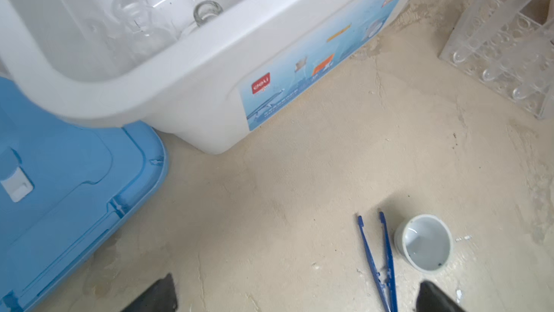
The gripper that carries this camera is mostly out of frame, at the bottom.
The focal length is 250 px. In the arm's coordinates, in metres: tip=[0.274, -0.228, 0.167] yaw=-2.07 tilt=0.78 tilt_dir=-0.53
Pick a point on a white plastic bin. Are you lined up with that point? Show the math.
White plastic bin: at (255, 39)
Going straight down, the gripper lands at: (286, 261)
Gap right in the picture: about -0.015 m
Gap up in the picture: about 0.093 m
Picture right, in the arm's axes = (cos(yaw), sin(yaw)) = (cos(-2.07), sin(-2.07)) = (-0.479, -0.878)
Picture up, in the arm's axes = (-sin(yaw), cos(yaw)) = (0.878, -0.479)
Move = gap right * picture right + gap up * picture up = -0.015 * (-0.479, -0.878) + 0.093 * (0.878, -0.479) = (0.089, -0.031) m
Target = tip + move = (0.274, -0.228) + (0.089, -0.031) = (0.363, -0.259) m
Distance to move = sqrt(0.089^2 + (-0.031)^2) = 0.094 m
Lined up (within 0.02 m)? 0.094 >= 0.02, so no
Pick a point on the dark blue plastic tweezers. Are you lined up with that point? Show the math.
Dark blue plastic tweezers: at (391, 307)
Going straight down, the gripper lands at: (286, 261)
Gap right in the picture: about 0.097 m
Gap up in the picture: about -0.037 m
Picture right, in the arm's axes = (cos(yaw), sin(yaw)) = (cos(-2.07), sin(-2.07)) = (-0.479, -0.878)
Picture up, in the arm's axes = (-sin(yaw), cos(yaw)) = (0.878, -0.479)
Move = gap right * picture right + gap up * picture up = 0.097 * (-0.479, -0.878) + (-0.037) * (0.878, -0.479) = (-0.079, -0.067) m
Target = tip + move = (0.274, -0.228) + (-0.079, -0.067) = (0.195, -0.295) m
Distance to move = sqrt((-0.079)^2 + (-0.067)^2) = 0.104 m
Lined up (within 0.02 m)? 0.104 >= 0.02, so no
